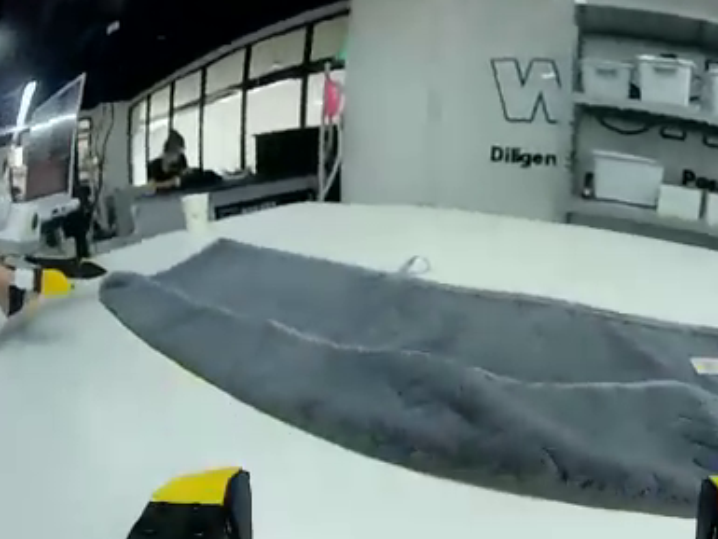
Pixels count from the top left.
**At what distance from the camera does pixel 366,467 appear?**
7.4in

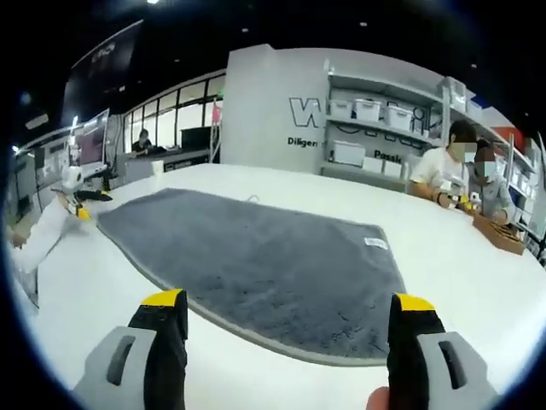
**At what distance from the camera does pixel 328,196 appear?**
24.9in

